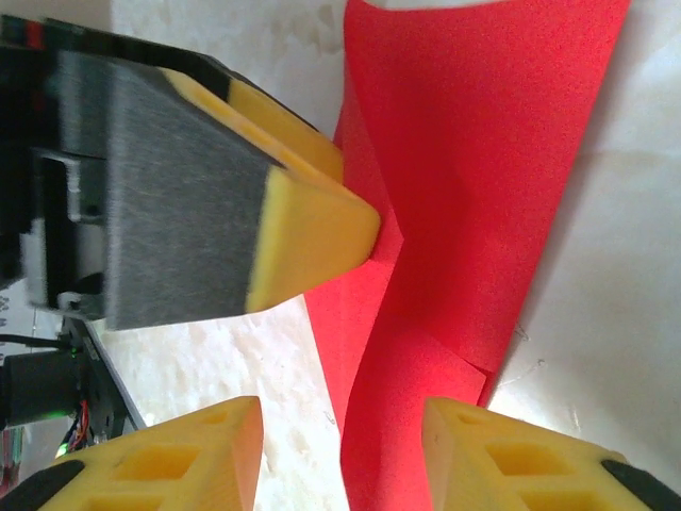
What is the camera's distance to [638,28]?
9.7cm

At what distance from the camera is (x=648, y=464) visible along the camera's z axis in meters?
0.093

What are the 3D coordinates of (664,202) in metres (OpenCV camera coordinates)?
(0.072, -0.013, 0.092)

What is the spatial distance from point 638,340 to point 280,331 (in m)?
0.138

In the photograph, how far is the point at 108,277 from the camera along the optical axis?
0.093 meters

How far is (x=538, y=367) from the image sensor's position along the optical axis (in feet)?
0.364

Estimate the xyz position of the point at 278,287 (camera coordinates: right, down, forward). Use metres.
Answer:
(-0.015, 0.006, 0.097)

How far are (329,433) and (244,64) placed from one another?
18.8 centimetres

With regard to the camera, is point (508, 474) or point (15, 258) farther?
point (15, 258)

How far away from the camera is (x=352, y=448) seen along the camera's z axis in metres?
0.149

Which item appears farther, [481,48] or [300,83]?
[300,83]

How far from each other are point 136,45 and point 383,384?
0.417 ft

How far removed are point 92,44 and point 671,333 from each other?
14.7 cm

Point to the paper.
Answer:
[479, 160]

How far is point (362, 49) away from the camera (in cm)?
15.7

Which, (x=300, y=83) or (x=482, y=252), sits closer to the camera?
(x=482, y=252)

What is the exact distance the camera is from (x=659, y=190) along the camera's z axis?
0.305 feet

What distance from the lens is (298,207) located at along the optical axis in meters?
0.091
